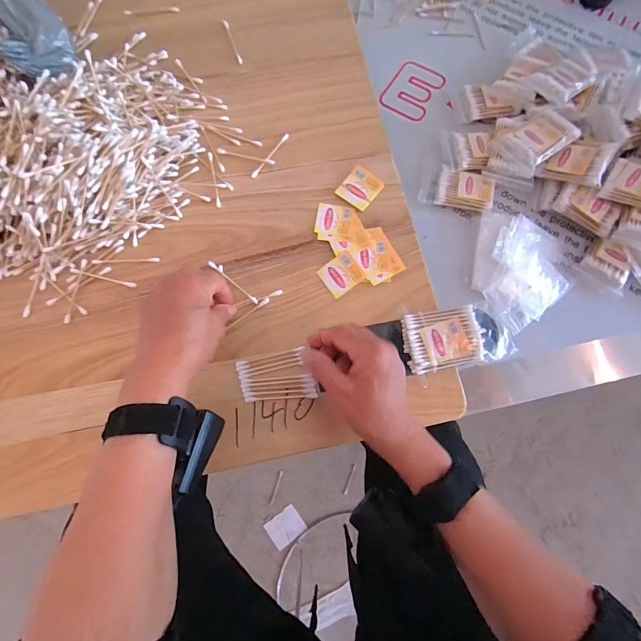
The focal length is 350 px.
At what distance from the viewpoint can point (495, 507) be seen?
0.27 meters

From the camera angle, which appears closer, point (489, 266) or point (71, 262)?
point (71, 262)

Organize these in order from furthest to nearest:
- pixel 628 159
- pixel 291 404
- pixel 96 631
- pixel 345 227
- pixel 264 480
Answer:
pixel 264 480 → pixel 628 159 → pixel 345 227 → pixel 291 404 → pixel 96 631

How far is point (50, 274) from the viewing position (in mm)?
375

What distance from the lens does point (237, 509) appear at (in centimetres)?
78.9

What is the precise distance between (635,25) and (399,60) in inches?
14.37

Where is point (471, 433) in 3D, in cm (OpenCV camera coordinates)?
(35.8, 26.8, 82.8)

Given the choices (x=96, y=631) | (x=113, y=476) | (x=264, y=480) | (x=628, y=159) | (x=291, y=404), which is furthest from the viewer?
(x=264, y=480)

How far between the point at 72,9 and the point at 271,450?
1.989 feet

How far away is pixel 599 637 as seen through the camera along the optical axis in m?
0.21

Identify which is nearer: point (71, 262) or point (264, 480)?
point (71, 262)

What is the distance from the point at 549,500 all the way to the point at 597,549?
128mm

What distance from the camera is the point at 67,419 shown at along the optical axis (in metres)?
0.34

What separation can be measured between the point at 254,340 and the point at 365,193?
211 mm

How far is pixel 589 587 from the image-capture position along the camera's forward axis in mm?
233

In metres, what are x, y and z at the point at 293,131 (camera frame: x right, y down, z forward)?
(-0.033, -0.232, 0.428)

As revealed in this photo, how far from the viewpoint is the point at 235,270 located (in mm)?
386

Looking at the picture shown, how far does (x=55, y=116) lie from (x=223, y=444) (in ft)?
1.21

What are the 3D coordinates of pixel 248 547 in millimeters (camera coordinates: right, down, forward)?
(-160, 501, 772)

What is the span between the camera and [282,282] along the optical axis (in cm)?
38.3

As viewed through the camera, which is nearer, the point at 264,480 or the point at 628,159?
the point at 628,159

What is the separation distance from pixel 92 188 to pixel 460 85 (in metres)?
0.50

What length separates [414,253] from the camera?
1.297 feet
